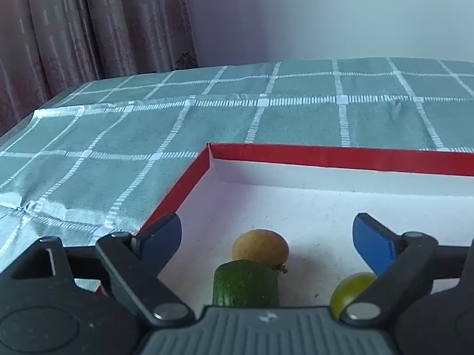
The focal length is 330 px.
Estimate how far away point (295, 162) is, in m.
0.238
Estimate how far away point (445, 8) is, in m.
0.832
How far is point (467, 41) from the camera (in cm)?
84.8
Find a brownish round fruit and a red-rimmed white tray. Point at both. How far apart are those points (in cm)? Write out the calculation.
Brownish round fruit: pixel (258, 245), depth ≈ 16.6 cm
Red-rimmed white tray: pixel (307, 193), depth ≈ 23.7 cm
Offset in the image plane ≈ 3.7 cm
Depth offset = 23.7 − 16.6 = 7.1 cm
Total distance = √(offset in the image plane² + depth offset²) = √(3.7² + 7.1²) = 8.0 cm
